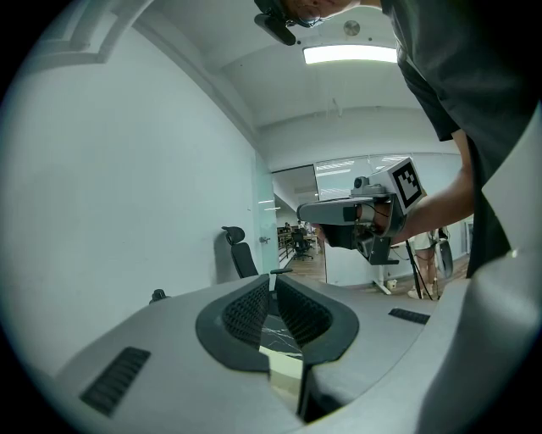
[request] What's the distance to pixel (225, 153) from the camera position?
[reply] 130.6 cm, roughly.
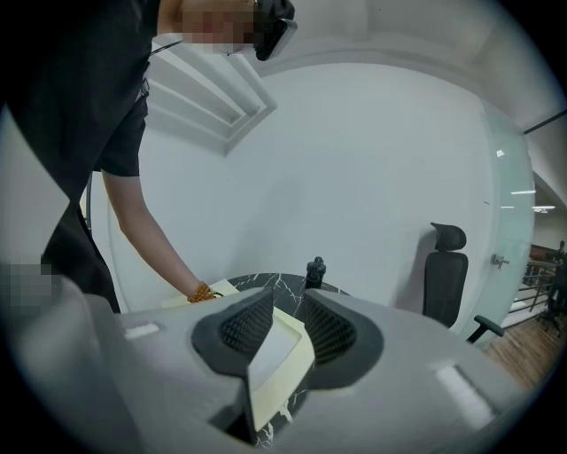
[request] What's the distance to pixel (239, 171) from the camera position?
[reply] 118.0 cm, roughly.
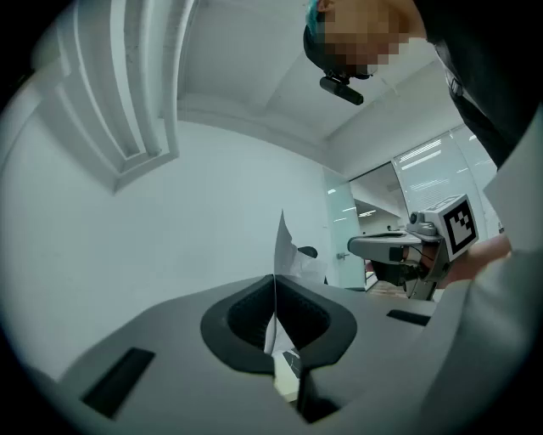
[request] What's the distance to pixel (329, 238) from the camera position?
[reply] 178.8 cm, roughly.
